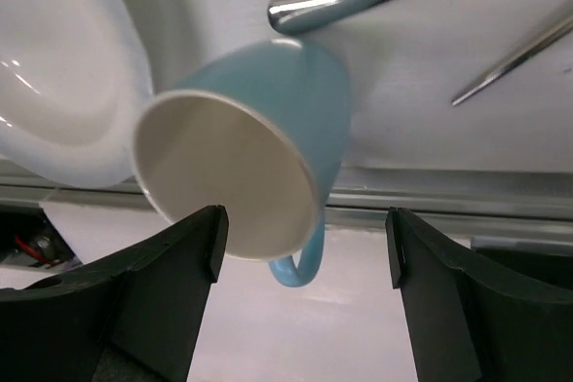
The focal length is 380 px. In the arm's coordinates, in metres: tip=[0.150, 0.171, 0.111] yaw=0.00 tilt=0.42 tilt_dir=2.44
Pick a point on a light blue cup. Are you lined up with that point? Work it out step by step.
Light blue cup: at (248, 137)
Going straight down, the gripper lands at: (307, 212)
Gap right in the picture ≈ -0.053 m
Gap up in the picture ≈ -0.004 m
Picture right, in the arm's axes = (cos(yaw), sin(yaw)) = (cos(0.00), sin(0.00)) = (1.000, 0.000)
Picture up, in the arm's axes = (-sin(yaw), cos(yaw)) = (0.000, 1.000)
Move = gap right × picture right + gap up × picture up = -0.053 × (1.000, 0.000) + (-0.004) × (0.000, 1.000) = (-0.053, -0.004) m
Target = tip + move = (0.150, 0.171) + (-0.053, -0.004) = (0.097, 0.167) m
Length of the move = √((-0.053)² + (-0.004)²) = 0.053 m
Lined up (within 0.02 m)? 0.053 ≥ 0.02, so no
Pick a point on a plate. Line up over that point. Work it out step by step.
Plate: at (76, 77)
Going straight down, the gripper lands at: (307, 212)
Gap right in the picture ≈ -0.217 m
Gap up in the picture ≈ -0.004 m
Picture right, in the arm's axes = (cos(yaw), sin(yaw)) = (cos(0.00), sin(0.00)) = (1.000, 0.000)
Picture up, in the arm's axes = (-sin(yaw), cos(yaw)) = (0.000, 1.000)
Move = gap right × picture right + gap up × picture up = -0.217 × (1.000, 0.000) + (-0.004) × (0.000, 1.000) = (-0.217, -0.004) m
Target = tip + move = (0.150, 0.171) + (-0.217, -0.004) = (-0.067, 0.167) m
Length of the move = √((-0.217)² + (-0.004)²) = 0.217 m
Lined up before the move (within 0.02 m)? 0.217 ≥ 0.02, so no
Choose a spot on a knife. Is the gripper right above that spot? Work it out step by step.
Knife: at (293, 14)
Going straight down, the gripper lands at: (307, 212)
Gap right in the picture ≈ -0.043 m
Gap up in the picture ≈ 0.051 m
Picture right, in the arm's axes = (cos(yaw), sin(yaw)) = (cos(0.00), sin(0.00)) = (1.000, 0.000)
Picture up, in the arm's axes = (-sin(yaw), cos(yaw)) = (0.000, 1.000)
Move = gap right × picture right + gap up × picture up = -0.043 × (1.000, 0.000) + 0.051 × (0.000, 1.000) = (-0.043, 0.051) m
Target = tip + move = (0.150, 0.171) + (-0.043, 0.051) = (0.107, 0.222) m
Length of the move = √((-0.043)² + 0.051²) = 0.067 m
Lined up (within 0.02 m)? 0.067 ≥ 0.02, so no
